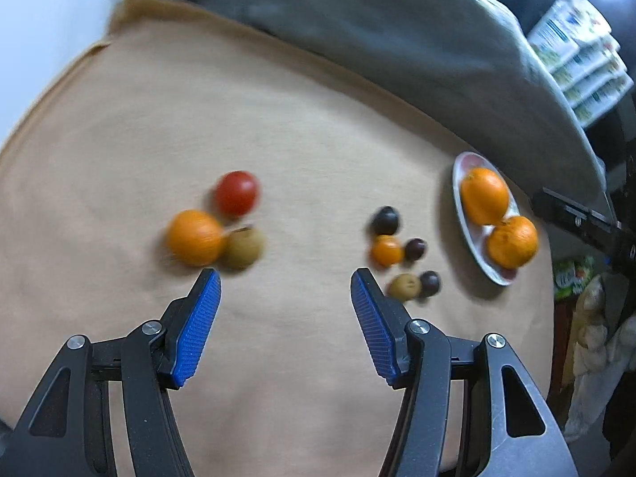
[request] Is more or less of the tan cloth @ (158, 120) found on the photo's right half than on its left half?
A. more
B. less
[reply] B.
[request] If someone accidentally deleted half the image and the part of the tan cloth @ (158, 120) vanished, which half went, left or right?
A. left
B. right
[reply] A.
